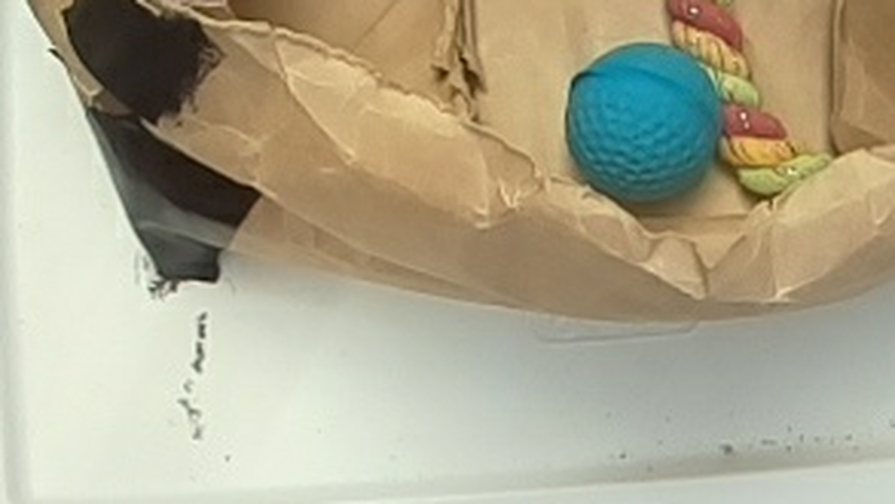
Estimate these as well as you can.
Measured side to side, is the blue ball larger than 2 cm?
yes
